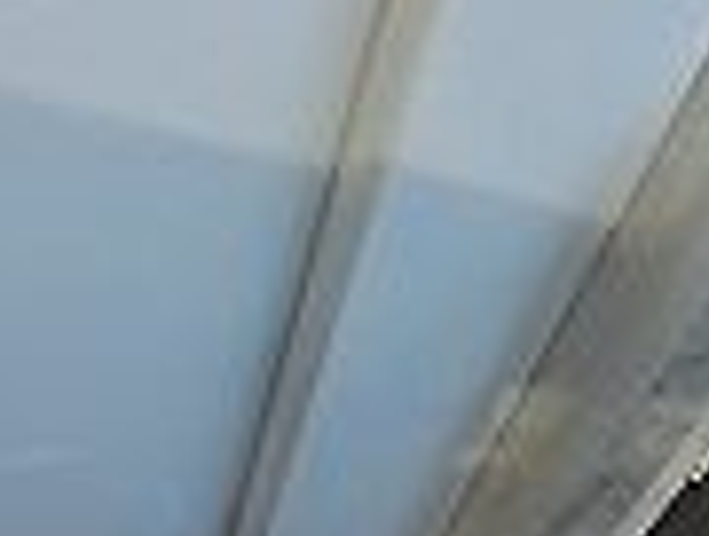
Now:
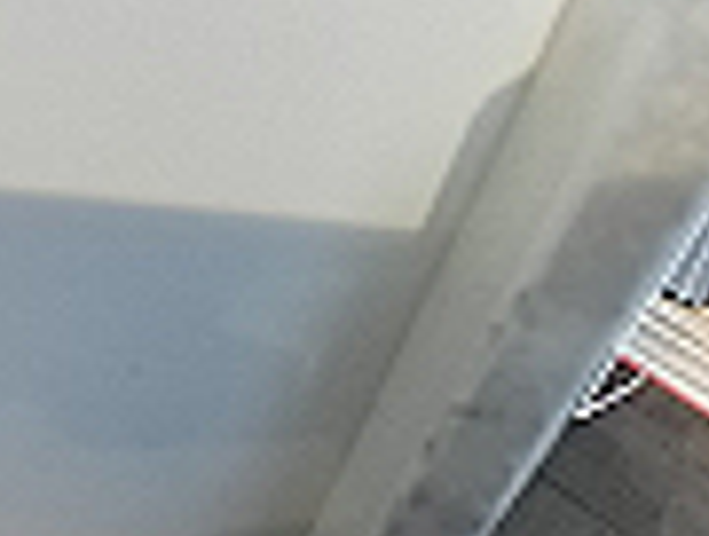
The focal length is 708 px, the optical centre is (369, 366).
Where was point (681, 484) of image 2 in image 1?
out of view
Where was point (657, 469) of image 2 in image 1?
out of view
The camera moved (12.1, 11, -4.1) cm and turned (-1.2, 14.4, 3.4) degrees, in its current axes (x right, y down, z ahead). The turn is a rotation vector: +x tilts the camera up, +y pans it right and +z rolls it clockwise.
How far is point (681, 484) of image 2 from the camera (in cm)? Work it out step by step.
Same point in image 1: out of view, so can't triangulate
Estimated depth ~ 208.1 cm
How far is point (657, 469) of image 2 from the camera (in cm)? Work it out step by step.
Same point in image 1: out of view, so can't triangulate
Estimated depth ~ 211.1 cm
